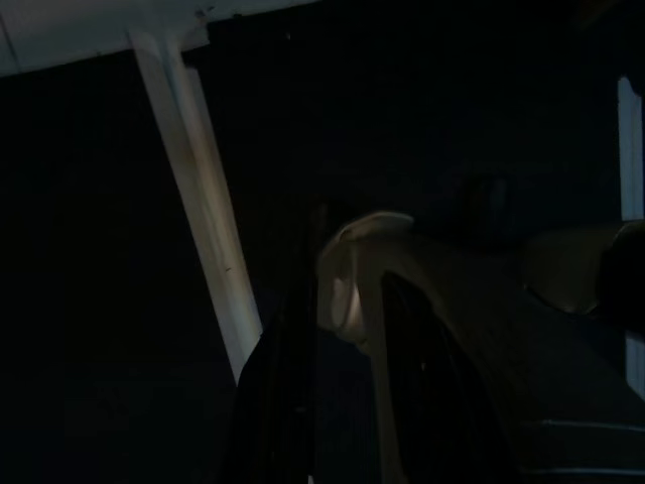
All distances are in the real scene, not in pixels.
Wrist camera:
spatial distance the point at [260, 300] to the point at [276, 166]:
0.199 m
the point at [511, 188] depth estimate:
0.620 m
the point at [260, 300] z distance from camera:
0.614 m
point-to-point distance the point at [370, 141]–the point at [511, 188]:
0.228 m
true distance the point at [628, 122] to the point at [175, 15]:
0.665 m
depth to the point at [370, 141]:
0.589 m
